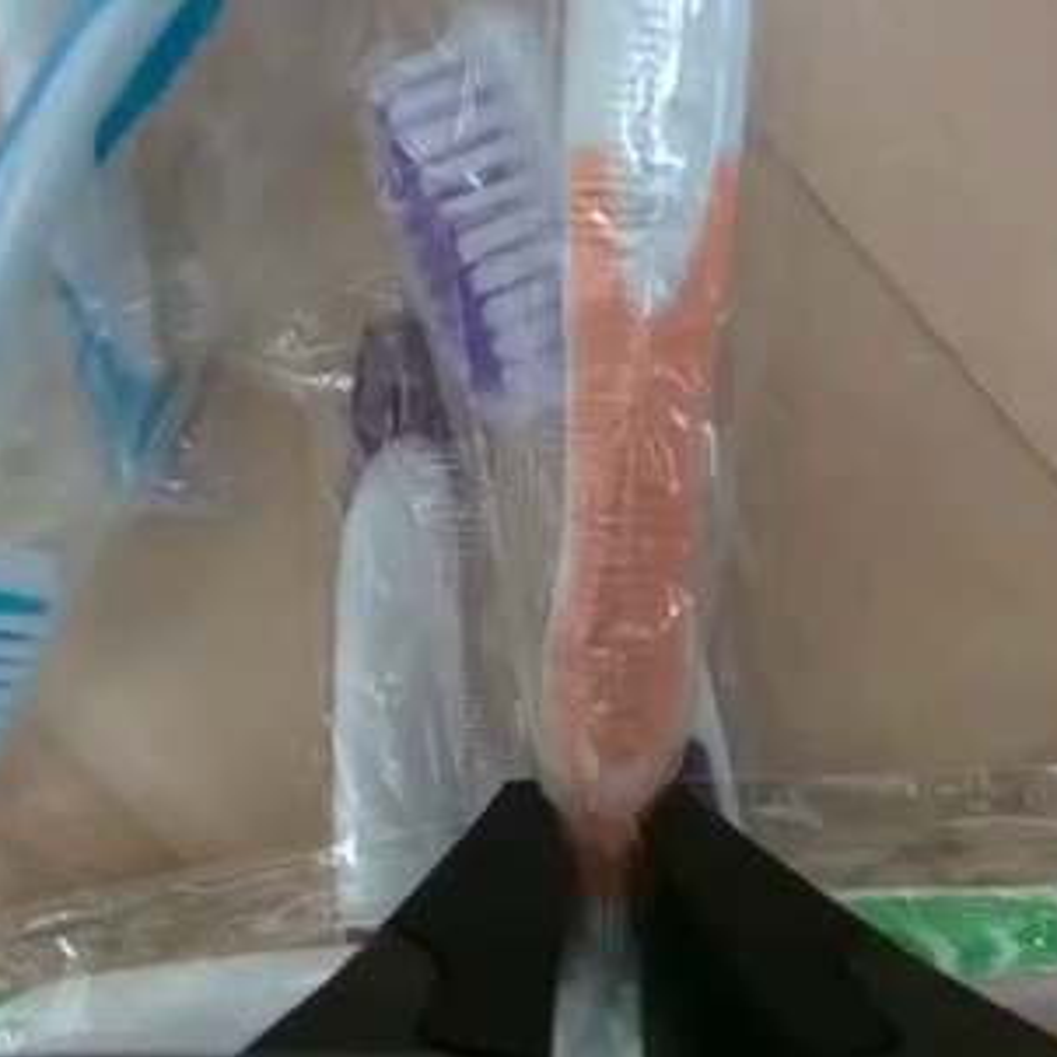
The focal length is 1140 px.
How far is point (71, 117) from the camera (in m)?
0.088
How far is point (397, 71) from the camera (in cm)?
9.4
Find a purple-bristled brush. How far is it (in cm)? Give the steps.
Pixel: (460, 134)
Edge pixels: (398, 232), (554, 211)
Span in pixels = √((554 − 398)² + (232 − 211)²) = 157 px
Actual span ≈ 1.3 cm
Depth = focal length × actual span ÷ span in pixels = 1140 × 1.3 ÷ 157 = 9.4 cm
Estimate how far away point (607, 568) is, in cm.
9.0
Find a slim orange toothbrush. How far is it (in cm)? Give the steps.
Pixel: (684, 71)
Edge pixels: (569, 438), (712, 446)
Span in pixels = √((712 − 569)² + (446 − 438)²) = 143 px
Actual span ≈ 1.1 cm
Depth = focal length × actual span ÷ span in pixels = 1140 × 1.1 ÷ 143 = 8.8 cm
